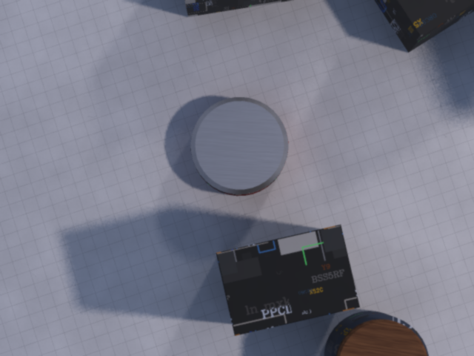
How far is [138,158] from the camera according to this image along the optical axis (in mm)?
1130

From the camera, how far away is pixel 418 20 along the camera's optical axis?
1060 mm

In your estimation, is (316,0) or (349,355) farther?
(316,0)

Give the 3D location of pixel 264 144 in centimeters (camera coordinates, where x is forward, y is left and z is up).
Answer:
(109.6, -2.4, 2.9)

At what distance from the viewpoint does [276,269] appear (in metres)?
0.955

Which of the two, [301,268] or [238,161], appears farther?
[238,161]

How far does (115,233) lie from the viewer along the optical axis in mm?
1126

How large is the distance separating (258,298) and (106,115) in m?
0.267

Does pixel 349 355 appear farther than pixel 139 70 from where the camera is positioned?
No

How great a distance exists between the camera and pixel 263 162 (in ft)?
3.592

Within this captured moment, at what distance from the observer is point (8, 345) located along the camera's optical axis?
1120mm

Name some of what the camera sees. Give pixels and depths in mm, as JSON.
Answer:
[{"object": "box", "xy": [287, 279], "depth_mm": 954}]

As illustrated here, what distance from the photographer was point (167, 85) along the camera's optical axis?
1.134m

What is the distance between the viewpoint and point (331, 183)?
1129mm

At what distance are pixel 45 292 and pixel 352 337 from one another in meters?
0.283

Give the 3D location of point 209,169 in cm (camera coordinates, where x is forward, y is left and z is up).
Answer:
(109.5, 2.4, 0.7)

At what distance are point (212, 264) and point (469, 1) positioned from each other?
1.043 ft

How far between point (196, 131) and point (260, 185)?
0.238 feet
